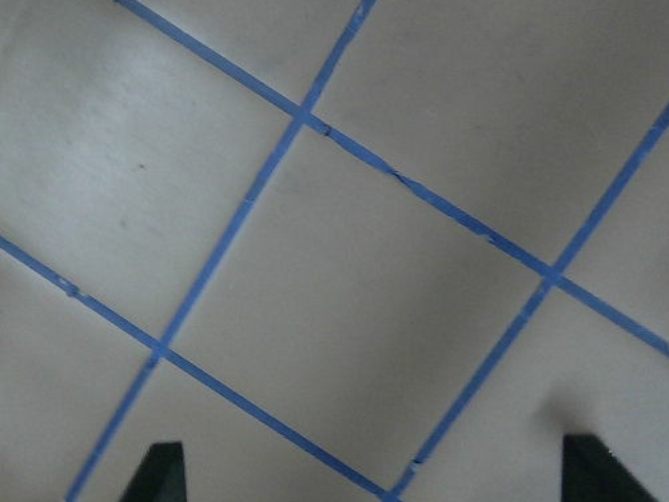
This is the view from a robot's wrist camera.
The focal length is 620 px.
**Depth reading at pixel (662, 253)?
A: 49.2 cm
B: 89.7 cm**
A

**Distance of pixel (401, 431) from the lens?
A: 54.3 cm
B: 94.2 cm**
A

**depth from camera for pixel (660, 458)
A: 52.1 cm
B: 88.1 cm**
A

